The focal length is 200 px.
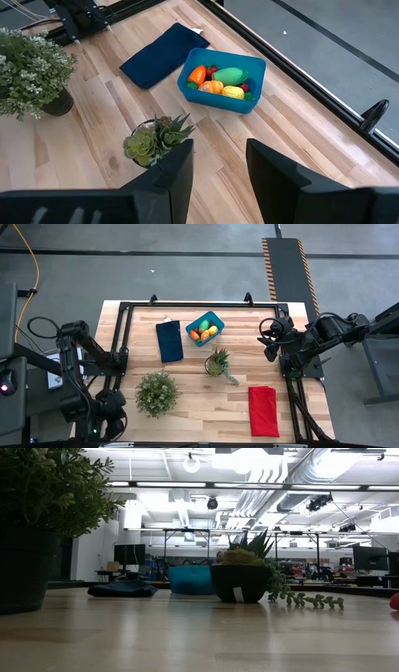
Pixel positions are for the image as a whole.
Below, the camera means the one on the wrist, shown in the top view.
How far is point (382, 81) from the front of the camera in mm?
1555

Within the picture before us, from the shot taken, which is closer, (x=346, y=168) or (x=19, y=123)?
(x=346, y=168)

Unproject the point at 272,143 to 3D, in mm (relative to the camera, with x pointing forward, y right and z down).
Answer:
(444, 151, 69)

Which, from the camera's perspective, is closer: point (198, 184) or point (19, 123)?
point (198, 184)

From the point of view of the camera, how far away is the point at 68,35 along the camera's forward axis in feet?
2.031

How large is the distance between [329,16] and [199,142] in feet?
7.168

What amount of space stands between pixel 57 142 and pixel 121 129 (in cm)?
15.3

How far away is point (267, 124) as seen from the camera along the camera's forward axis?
466mm

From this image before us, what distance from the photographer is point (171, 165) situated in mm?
73

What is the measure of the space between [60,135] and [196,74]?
36.1 centimetres

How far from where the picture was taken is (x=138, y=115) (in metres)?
0.497

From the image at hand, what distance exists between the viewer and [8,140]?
48.1cm

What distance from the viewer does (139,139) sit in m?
0.377

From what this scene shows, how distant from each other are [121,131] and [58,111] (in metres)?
0.168

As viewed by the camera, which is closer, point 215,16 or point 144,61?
point 144,61

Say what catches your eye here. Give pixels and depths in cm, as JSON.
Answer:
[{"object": "produce", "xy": [222, 81], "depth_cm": 48.4}]

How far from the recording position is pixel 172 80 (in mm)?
546

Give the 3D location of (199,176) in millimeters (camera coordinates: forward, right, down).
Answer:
(418, -8, 131)
